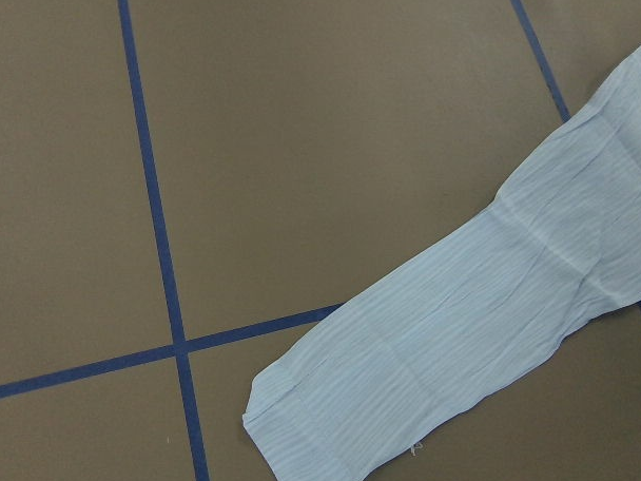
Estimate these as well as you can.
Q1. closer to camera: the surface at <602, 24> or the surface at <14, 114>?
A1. surface at <14, 114>

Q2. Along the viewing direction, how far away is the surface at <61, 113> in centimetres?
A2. 45.1

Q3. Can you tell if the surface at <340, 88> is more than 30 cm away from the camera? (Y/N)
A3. Y

